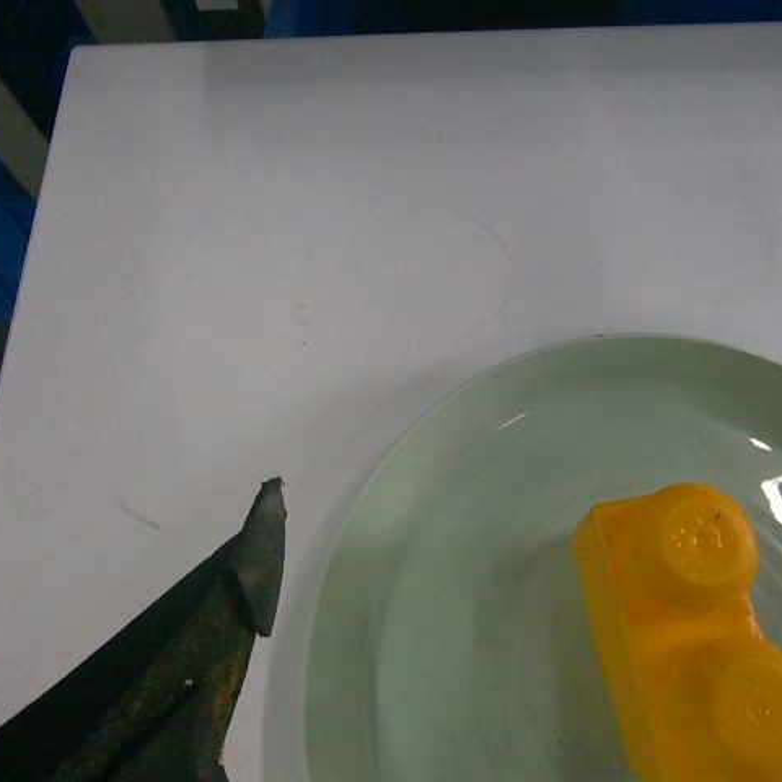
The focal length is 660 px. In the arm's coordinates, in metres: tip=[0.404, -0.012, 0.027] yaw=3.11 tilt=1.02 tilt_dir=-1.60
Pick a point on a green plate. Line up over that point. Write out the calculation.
Green plate: at (452, 672)
Spot straight below the gripper: (521, 635)
Offset right in the image ≈ -0.018 m
Offset up in the image ≈ -0.009 m
Image right, in the arm's axes = (cos(yaw), sin(yaw)) = (cos(3.11), sin(3.11)) = (-1.000, 0.032)
Image up, in the arm's axes = (-sin(yaw), cos(yaw)) = (-0.032, -1.000)
Move = offset right × image right + offset up × image up = -0.018 × (-1.000, 0.032) + (-0.009) × (-0.032, -1.000) = (0.018, 0.008) m
New position = tip + move = (0.404, -0.012) + (0.018, 0.008) = (0.422, -0.004) m
Length of the move = √(0.018² + 0.008²) = 0.01970 m
Lined up before the move (within 0.02 m)? 0.01970 < 0.02, so yes
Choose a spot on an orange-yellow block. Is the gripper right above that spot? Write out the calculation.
Orange-yellow block: at (712, 704)
Spot straight below the gripper: (521, 635)
Offset right in the image ≈ 0.033 m
Offset up in the image ≈ -0.020 m
Image right, in the arm's axes = (cos(yaw), sin(yaw)) = (cos(3.11), sin(3.11)) = (-1.000, 0.032)
Image up, in the arm's axes = (-sin(yaw), cos(yaw)) = (-0.032, -1.000)
Move = offset right × image right + offset up × image up = 0.033 × (-1.000, 0.032) + (-0.020) × (-0.032, -1.000) = (-0.032, 0.021) m
New position = tip + move = (0.404, -0.012) + (-0.032, 0.021) = (0.372, 0.009) m
Length of the move = √((-0.032)² + 0.021²) = 0.038 m
Lined up (within 0.02 m)? 0.038 ≥ 0.02, so no
